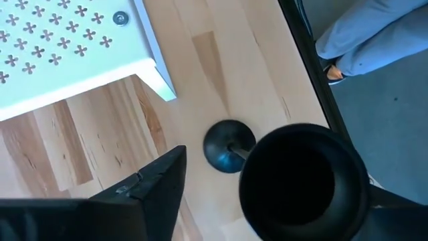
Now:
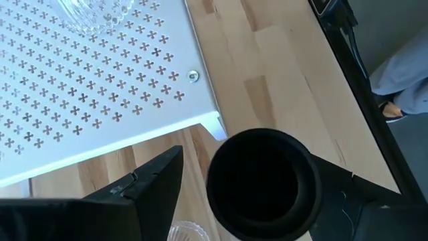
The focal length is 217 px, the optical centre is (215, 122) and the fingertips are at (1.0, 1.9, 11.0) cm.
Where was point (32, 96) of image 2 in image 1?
out of view
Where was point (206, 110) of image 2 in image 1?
[139, 57]
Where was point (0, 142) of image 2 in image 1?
out of view
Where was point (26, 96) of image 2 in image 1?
out of view
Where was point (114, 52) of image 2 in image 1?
out of view
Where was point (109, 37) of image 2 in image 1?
out of view
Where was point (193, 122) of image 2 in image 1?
[128, 73]
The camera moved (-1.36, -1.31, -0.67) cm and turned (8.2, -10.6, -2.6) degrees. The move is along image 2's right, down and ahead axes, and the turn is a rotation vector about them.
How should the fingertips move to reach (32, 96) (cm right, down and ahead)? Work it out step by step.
In image 1: out of view, so can't triangulate
Depth by eye: about 17.1 cm
Right of the camera: about -14.6 cm
Down from the camera: about -2.0 cm
From the fingertips = (right, down, depth) - fingertips = (-14.6, -2.0, 17.1) - (1.0, 1.9, 11.0) = (-15.6, -3.9, 6.1) cm
Would the fingertips close on that exact spot? no
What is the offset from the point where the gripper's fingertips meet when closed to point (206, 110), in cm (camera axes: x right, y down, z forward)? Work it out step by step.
In image 1: (139, 57)
Lens distortion: small
With the camera's turn undone = (139, 57) rotated by (-8.2, 10.6, 2.6) degrees = (186, 90)
Parallax in x = 186 - 206 = -20 px
Pixels from centre = 186 - 215 = -29 px
Depth = (focal length * move right - pixels from centre * move ahead) / parallax = (217 * (-1.36) - (-29) * (-0.67)) / (-20) = (-295.12 - 19.43) / (-20) = -314.55 / (-20) = 15.7 cm
Right of the camera = (x - centre x) * depth / focal length = (206 - 215) * 15.7 / 217 = -0.7 cm
Down from the camera = (y - centre y) * depth / focal length = (110 - 122) * 15.7 / 217 = -0.9 cm
From the fingertips = (right, down, depth) - fingertips = (-0.7, -0.9, 15.7) - (1.0, 1.9, 11.0) = (-1.7, -2.8, 4.7) cm
Would the fingertips close on that exact spot? no
